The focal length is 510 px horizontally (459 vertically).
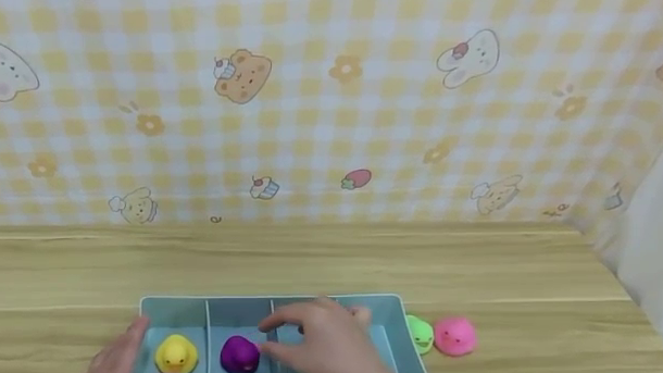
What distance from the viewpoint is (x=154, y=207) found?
67.6cm

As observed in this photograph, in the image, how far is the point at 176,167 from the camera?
0.635 m

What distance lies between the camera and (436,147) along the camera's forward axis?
2.283 ft

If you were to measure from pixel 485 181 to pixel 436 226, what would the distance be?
0.094 meters

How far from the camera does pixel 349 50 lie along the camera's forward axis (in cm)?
59.0

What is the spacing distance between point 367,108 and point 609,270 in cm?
41.8

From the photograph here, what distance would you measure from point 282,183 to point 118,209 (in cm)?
23.3

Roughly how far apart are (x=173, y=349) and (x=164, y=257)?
18.9 cm

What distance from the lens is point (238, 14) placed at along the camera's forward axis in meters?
0.531

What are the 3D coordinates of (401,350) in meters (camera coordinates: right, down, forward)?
(0.079, 0.206, 0.576)

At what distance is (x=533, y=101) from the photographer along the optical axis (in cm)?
67.8

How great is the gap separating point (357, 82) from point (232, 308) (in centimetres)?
32.0

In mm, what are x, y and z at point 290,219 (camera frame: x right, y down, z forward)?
(-61, 53, 744)

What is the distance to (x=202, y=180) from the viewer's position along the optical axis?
25.95 inches

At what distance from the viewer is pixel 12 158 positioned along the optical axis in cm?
58.0

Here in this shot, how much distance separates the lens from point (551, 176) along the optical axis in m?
0.773

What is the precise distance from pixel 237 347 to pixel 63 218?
0.345 m

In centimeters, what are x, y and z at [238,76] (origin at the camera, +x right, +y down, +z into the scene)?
(-10.4, -13.4, 57.3)
